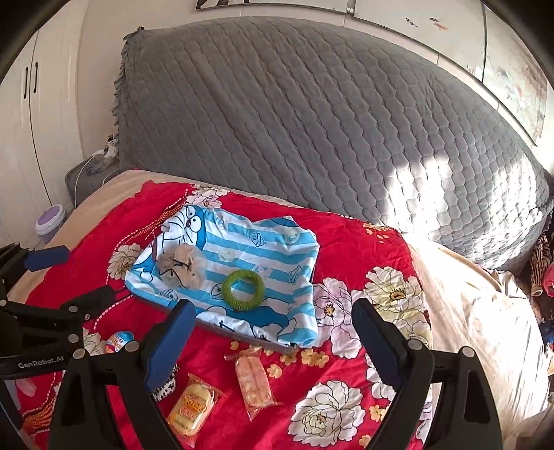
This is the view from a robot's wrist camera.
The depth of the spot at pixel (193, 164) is 62.2 centimetres.
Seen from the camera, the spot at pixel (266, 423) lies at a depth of 19.7 centimetres.
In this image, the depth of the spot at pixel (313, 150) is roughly 54.1 centimetres.
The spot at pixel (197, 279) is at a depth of 34.2 centimetres.
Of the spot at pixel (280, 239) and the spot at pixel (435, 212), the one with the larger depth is the spot at pixel (435, 212).
